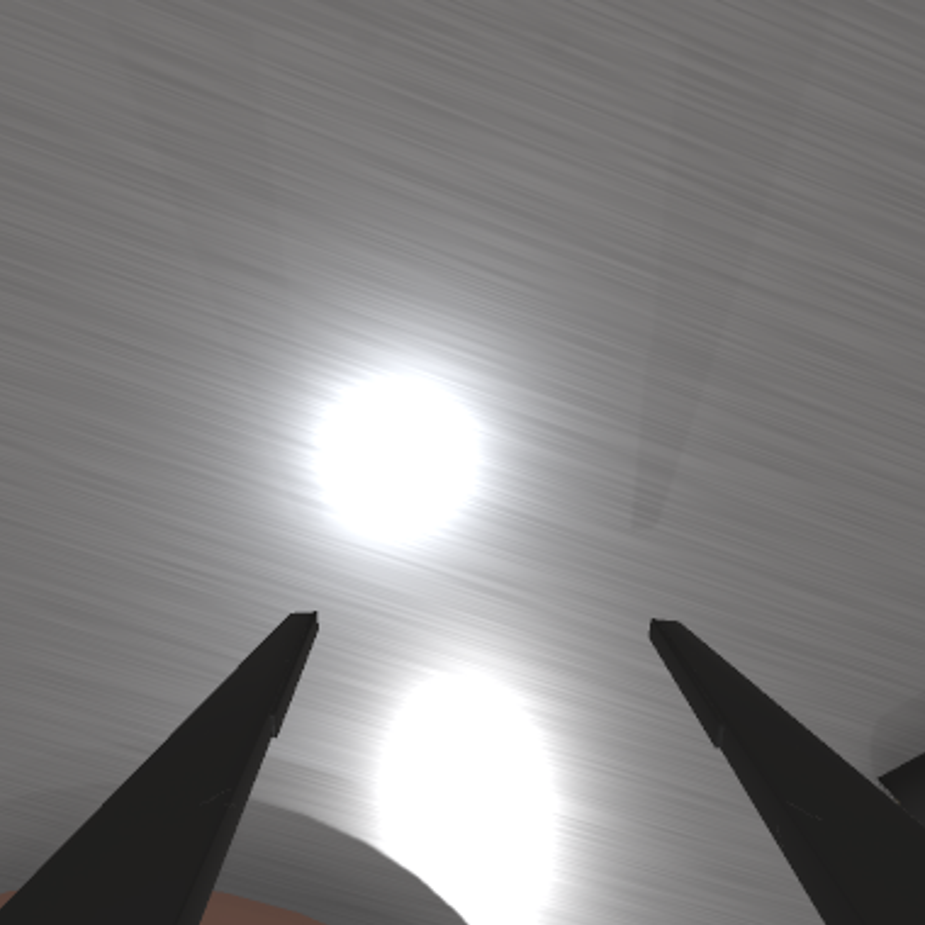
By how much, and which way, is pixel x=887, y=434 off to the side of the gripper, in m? 0.095 to the right
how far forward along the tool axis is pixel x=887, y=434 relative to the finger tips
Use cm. 1.8
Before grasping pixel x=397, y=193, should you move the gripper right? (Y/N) N
